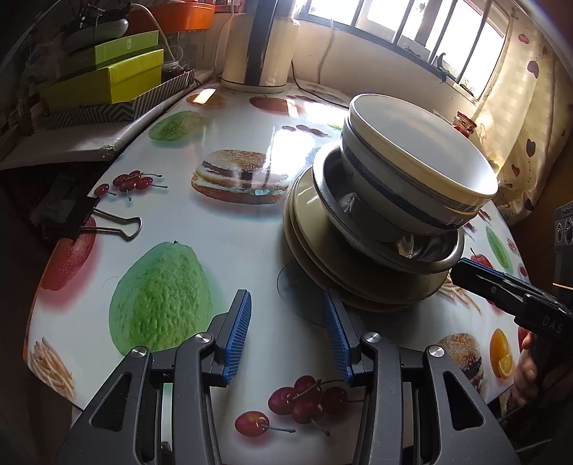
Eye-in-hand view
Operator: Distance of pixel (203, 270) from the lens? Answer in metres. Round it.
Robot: Roughly 0.14 metres.
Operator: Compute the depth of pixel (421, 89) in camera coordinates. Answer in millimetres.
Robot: Roughly 496 millimetres.
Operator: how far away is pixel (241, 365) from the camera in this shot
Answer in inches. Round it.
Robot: Roughly 4 inches.
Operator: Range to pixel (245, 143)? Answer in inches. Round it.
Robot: Roughly 10 inches.
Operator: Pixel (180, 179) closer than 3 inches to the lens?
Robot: Nope.
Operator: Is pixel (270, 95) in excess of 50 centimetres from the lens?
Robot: Nope.
